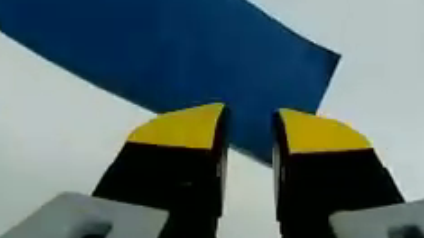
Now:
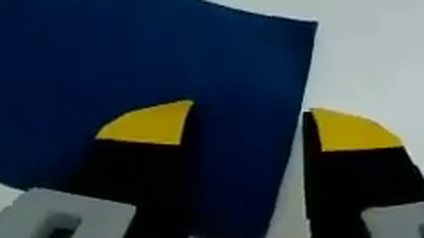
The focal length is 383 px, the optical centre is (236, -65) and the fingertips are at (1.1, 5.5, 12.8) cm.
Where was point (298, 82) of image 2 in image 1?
[314, 103]
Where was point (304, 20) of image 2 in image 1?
[331, 51]
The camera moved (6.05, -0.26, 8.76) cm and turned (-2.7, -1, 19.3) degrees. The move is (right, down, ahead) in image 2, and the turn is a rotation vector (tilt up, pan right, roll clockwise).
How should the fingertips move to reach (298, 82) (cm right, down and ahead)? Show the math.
In image 1: (314, 103)
Lens distortion: too large to triangulate
Estimated depth ≈ 13.4 cm
Right of the camera ≈ 2.3 cm
Down from the camera ≈ 5.5 cm
From the fingertips = (right, down, depth) − fingertips = (2.3, 5.5, 13.4) − (1.1, 5.5, 12.8) = (1.2, 0.0, 0.6) cm
Between the fingers? maybe
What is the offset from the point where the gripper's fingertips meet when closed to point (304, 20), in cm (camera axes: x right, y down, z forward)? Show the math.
In image 1: (331, 51)
Lens distortion: too large to triangulate
Estimated depth ≈ 15.5 cm
Right of the camera ≈ 2.8 cm
Down from the camera ≈ 3.6 cm
From the fingertips = (right, down, depth) − fingertips = (2.8, 3.6, 15.5) − (1.1, 5.5, 12.8) = (1.7, -1.9, 2.7) cm
Between the fingers? no
